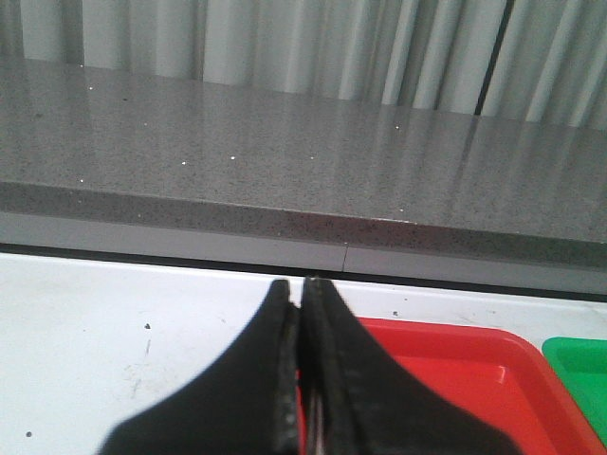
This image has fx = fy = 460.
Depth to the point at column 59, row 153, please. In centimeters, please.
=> 63.0 cm
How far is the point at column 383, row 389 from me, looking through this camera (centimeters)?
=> 7.2 cm
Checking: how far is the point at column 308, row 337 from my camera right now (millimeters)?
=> 101 mm
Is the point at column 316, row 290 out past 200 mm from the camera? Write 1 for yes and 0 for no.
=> 0
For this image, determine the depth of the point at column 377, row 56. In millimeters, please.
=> 1138 mm
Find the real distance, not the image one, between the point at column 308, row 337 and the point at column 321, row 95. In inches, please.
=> 44.2 in
